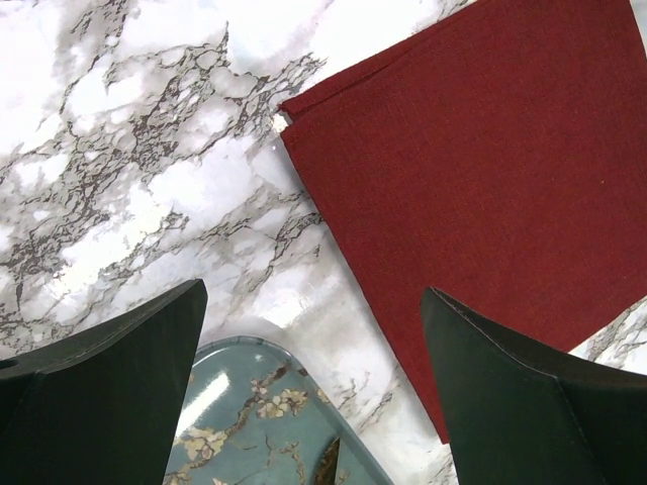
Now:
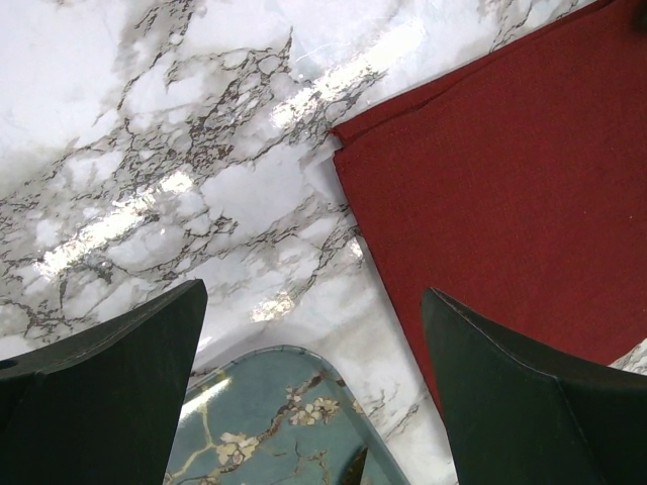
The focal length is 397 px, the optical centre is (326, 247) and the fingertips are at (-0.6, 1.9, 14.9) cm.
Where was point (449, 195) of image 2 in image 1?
[406, 170]
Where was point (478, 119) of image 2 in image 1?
[430, 91]
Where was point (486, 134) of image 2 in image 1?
[440, 106]
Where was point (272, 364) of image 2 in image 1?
[233, 356]
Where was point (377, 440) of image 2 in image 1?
[348, 430]
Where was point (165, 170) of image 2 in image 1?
[111, 170]
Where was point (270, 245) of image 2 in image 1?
[223, 238]
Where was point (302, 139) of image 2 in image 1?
[247, 132]
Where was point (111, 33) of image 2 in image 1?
[47, 39]
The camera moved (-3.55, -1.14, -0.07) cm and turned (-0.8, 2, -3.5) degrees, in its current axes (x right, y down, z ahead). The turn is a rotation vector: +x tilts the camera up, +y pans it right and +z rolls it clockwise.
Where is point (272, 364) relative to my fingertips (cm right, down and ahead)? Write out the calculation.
Same point in image 1: (233, 356)
Lens distortion: small
With the camera's turn undone = (233, 356) rotated by (0.8, -2, 3.5) degrees = (212, 345)
Disparity in x = 212 − 272 = -60 px
Pixels from centre = 212 − 326 = -114 px
Depth = (focal length × move right − pixels from centre × move ahead) / disparity = (397 × (-3.55) − (-114) × (-0.07)) / (-60) = (-1409.35 − 7.98) / (-60) = -1417.33 / (-60) = 23.6 cm
Right of the camera = (x − centre x) × depth / focal length = (272 − 326) × 23.6 / 397 = -3.2 cm
Down from the camera = (y − centre y) × depth / focal length = (364 − 247) × 23.6 / 397 = 7.0 cm
Offset = (right, down, depth) − fingertips = (-3.2, 7.0, 23.6) − (-0.6, 1.9, 14.9) = (-2.6, 5.1, 8.7) cm
Is that point where the fingertips would close? no
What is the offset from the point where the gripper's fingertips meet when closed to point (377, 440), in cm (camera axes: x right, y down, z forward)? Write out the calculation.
Same point in image 1: (348, 430)
Lens distortion: small
With the camera's turn undone = (348, 430) rotated by (0.8, -2, 3.5) degrees = (323, 424)
Disparity in x = 323 − 377 = -54 px
Pixels from centre = 323 − 326 = -3 px
Depth = (focal length × move right − pixels from centre × move ahead) / disparity = (397 × (-3.55) − (-3) × (-0.07)) / (-54) = (-1409.35 − 0.21) / (-54) = -1409.56 / (-54) = 26.1 cm
Right of the camera = (x − centre x) × depth / focal length = (377 − 326) × 26.1 / 397 = 3.4 cm
Down from the camera = (y − centre y) × depth / focal length = (440 − 247) × 26.1 / 397 = 12.7 cm
Offset = (right, down, depth) − fingertips = (3.4, 12.7, 26.1) − (-0.6, 1.9, 14.9) = (4.0, 10.8, 11.2) cm
Is that point where the fingertips would close? no
